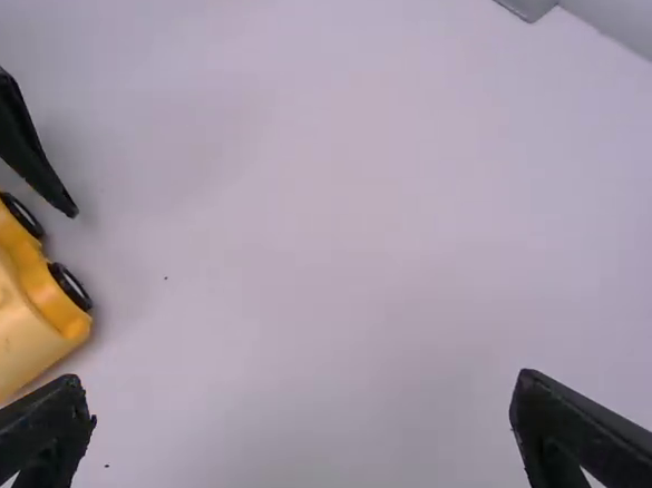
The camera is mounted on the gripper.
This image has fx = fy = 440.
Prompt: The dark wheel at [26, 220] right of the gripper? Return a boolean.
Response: false

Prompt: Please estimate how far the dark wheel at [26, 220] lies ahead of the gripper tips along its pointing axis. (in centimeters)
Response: Roughly 12.4cm ahead of the tips.

